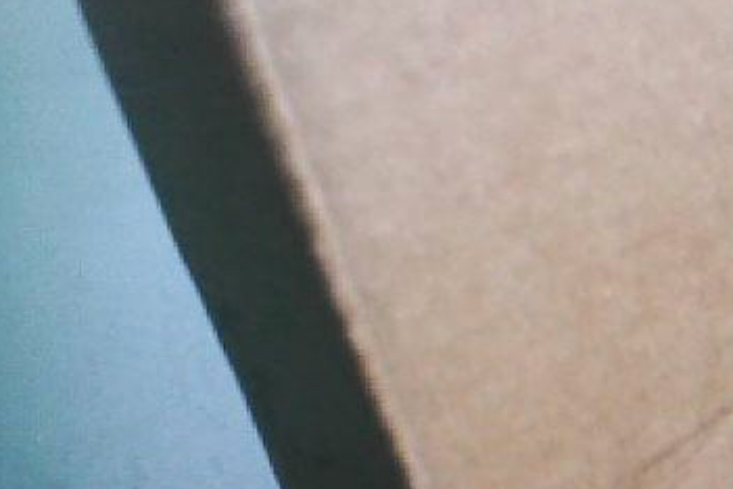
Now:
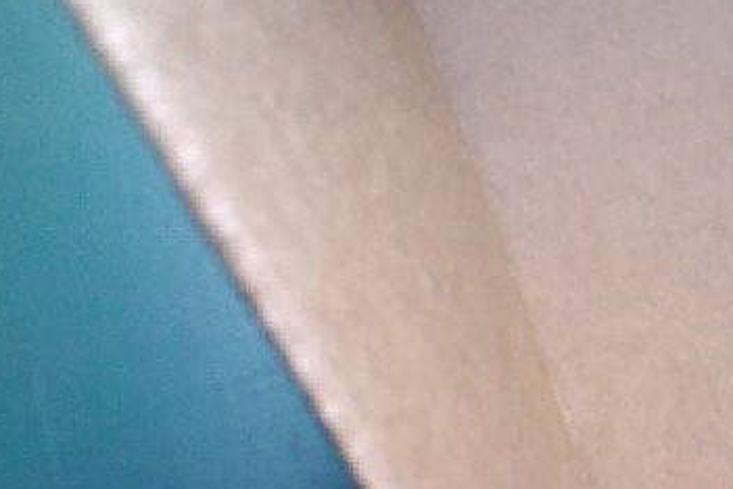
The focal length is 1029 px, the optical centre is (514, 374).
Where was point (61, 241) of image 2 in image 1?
out of view
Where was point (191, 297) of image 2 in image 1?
out of view
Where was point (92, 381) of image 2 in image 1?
out of view
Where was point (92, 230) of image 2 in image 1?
out of view
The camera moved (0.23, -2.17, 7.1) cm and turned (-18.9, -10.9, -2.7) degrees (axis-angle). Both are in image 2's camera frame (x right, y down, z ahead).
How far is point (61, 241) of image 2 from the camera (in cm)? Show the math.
In image 1: out of view, so can't triangulate
Estimated depth ≈ 28.2 cm
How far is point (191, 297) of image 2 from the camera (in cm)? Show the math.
In image 1: out of view, so can't triangulate
Estimated depth ≈ 28.4 cm
